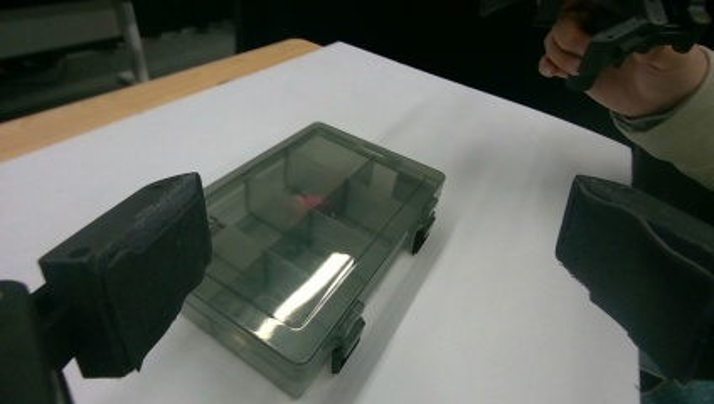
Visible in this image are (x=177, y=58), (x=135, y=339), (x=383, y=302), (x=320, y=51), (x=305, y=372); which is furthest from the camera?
(x=177, y=58)

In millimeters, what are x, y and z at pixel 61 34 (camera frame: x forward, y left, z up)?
(1352, 1098, 624)

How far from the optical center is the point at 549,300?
0.282 m

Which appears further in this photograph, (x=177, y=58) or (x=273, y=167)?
(x=177, y=58)

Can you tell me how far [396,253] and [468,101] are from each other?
0.369m

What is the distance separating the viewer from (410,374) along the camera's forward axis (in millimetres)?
222

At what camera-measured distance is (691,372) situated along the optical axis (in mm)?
59

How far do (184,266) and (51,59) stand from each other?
7.042 ft

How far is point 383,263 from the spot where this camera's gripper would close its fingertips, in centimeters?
11.6

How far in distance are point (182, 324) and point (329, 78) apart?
40.7cm

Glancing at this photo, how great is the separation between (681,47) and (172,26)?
2356mm

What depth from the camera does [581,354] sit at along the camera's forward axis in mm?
249

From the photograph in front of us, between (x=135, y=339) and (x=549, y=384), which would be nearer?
(x=135, y=339)

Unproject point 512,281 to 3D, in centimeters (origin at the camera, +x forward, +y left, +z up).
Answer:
(29.1, -12.6, -6.5)

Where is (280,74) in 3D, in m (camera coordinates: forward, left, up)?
(0.519, 0.107, 0.180)

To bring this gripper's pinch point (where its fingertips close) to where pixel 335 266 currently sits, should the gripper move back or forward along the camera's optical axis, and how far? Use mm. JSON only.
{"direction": "forward", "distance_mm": 108}

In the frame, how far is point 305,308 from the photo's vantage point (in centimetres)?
19.4

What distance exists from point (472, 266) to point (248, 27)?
4.866 feet

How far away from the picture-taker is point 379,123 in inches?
17.87

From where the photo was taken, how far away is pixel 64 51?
1.637m

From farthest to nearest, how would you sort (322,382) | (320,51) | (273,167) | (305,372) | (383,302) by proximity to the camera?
(320,51) → (273,167) → (383,302) → (322,382) → (305,372)

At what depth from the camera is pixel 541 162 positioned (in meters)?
0.440

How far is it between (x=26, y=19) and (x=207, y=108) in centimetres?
137.9

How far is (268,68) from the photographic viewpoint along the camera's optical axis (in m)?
0.530

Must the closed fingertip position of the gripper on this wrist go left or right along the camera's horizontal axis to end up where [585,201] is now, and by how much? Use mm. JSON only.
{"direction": "right", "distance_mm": 40}

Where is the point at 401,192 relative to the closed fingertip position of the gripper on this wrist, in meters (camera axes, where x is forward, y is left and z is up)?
(0.187, -0.027, 0.014)
